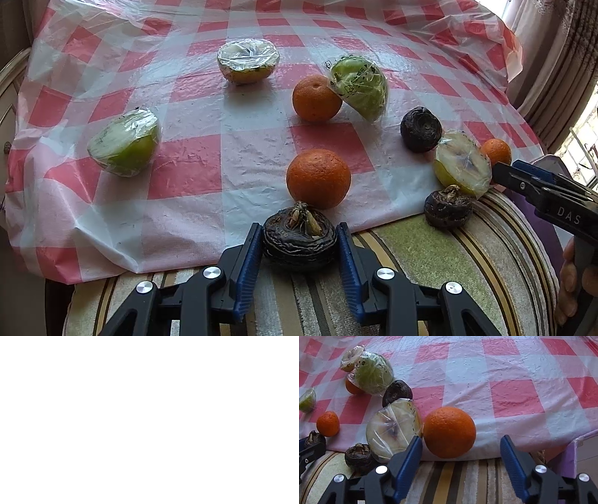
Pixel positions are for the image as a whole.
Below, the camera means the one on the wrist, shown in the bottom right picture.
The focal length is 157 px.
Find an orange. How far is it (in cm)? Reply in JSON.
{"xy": [449, 432], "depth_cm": 11.9}
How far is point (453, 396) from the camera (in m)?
0.19
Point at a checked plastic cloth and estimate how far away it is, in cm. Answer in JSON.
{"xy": [487, 347], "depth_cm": 24.7}
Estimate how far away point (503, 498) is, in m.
0.11
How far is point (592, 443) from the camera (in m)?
0.15
